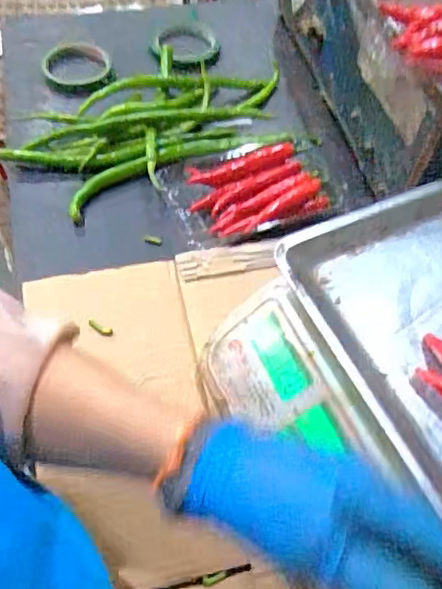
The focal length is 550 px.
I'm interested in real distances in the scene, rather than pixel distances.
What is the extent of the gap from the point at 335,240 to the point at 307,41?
1.244ft

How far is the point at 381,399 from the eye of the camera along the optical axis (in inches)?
14.61

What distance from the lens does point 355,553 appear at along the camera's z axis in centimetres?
37.1

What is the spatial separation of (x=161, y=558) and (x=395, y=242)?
1.006ft

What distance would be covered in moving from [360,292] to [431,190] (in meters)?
0.117

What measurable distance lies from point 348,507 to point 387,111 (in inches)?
14.97

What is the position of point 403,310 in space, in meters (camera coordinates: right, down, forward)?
(0.140, 0.012, 0.412)

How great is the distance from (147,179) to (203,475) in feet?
1.079

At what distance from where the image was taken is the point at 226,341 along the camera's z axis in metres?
0.463

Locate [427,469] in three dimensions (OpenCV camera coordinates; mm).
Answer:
(136, 114, 350)

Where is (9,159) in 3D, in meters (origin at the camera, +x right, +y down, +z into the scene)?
(-0.231, -0.148, 0.612)

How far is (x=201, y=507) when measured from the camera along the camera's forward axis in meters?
0.422

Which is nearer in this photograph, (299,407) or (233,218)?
(299,407)

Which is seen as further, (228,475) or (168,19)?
(168,19)

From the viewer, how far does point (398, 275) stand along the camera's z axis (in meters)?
0.426

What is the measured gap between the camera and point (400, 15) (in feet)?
1.643

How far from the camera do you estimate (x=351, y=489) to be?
38.0 cm

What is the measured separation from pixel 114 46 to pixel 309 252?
502mm

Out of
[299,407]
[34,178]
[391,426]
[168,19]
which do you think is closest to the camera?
[391,426]

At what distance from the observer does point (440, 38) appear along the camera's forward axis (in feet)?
1.500

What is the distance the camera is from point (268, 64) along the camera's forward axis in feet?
2.568

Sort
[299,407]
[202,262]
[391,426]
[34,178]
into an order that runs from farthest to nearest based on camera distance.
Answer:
[34,178], [202,262], [299,407], [391,426]

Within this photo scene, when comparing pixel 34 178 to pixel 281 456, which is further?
pixel 34 178
